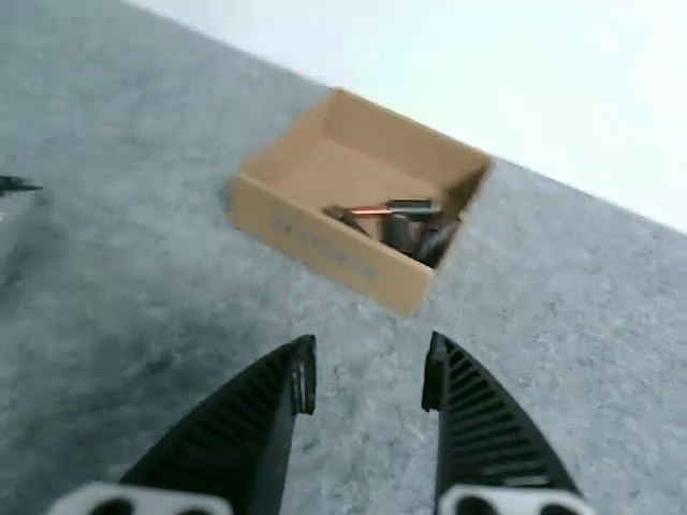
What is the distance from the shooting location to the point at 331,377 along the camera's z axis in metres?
0.295

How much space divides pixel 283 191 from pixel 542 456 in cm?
33.2

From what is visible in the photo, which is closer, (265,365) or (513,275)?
(265,365)

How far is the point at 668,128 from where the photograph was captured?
0.423 metres

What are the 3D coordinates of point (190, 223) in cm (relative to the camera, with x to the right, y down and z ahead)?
(-12.2, -2.5, 35.5)

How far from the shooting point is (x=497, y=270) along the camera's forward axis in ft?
1.250

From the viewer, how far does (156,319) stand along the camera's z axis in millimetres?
300

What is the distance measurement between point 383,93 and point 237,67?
0.153 metres

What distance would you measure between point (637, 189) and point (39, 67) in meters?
0.571

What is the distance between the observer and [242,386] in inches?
4.08

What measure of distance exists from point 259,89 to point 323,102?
10.4cm

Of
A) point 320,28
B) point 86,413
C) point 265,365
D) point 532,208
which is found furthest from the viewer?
point 320,28

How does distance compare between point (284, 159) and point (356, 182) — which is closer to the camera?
point (284, 159)

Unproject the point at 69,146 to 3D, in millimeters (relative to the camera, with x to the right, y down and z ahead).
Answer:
(-226, -88, 383)

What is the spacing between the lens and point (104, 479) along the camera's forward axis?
0.238 meters

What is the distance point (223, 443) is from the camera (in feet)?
0.285

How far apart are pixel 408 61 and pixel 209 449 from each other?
17.97 inches

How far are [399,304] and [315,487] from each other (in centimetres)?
13.3

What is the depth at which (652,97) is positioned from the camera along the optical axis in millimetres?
412

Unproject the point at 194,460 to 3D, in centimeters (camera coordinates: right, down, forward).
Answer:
(-2.7, 3.4, 8.2)

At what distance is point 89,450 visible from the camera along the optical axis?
0.245 meters

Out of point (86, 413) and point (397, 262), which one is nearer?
point (86, 413)

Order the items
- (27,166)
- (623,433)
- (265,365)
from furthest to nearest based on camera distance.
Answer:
(27,166) → (623,433) → (265,365)
